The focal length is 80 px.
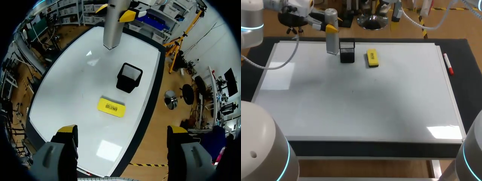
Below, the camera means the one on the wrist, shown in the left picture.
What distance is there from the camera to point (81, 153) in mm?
241

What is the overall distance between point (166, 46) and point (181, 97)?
1.470 meters

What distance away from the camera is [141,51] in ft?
1.507

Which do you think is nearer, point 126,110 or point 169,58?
point 126,110

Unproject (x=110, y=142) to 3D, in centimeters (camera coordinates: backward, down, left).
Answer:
(-28.4, 21.0, 4.9)

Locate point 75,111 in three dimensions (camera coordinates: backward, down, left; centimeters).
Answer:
(-29.5, 8.4, 20.2)

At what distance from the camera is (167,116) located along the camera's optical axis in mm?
1211

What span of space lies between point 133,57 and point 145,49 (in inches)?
5.30

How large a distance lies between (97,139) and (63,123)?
17.4 cm

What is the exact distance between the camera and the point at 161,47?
0.530 metres

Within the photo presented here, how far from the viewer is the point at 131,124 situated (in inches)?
12.68

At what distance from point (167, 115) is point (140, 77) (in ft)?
4.219

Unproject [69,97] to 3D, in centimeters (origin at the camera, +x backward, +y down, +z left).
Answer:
(-30.6, 2.4, 24.5)

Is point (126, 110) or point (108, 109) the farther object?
point (126, 110)

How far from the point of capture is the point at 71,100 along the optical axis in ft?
0.996

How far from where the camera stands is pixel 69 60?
358mm

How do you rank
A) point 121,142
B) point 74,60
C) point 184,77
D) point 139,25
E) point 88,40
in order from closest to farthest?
point 121,142
point 74,60
point 88,40
point 139,25
point 184,77

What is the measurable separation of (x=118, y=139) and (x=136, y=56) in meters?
0.452

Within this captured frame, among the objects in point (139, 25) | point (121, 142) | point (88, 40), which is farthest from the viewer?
point (139, 25)

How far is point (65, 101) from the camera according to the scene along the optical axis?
0.297 metres

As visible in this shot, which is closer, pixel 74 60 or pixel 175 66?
pixel 74 60

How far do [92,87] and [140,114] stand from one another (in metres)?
0.246

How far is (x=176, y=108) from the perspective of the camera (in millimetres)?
1294
